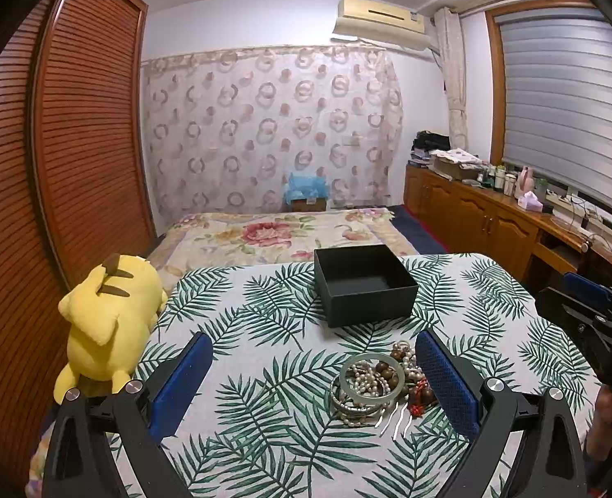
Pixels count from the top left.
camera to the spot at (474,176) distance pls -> 1.54 metres
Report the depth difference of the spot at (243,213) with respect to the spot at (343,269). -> 1.81 metres
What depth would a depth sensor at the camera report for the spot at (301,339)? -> 0.32 metres
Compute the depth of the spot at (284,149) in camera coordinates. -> 2.08 metres
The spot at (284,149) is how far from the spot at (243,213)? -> 0.67 metres
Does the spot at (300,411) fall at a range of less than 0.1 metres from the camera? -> No
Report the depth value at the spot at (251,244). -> 1.22 metres
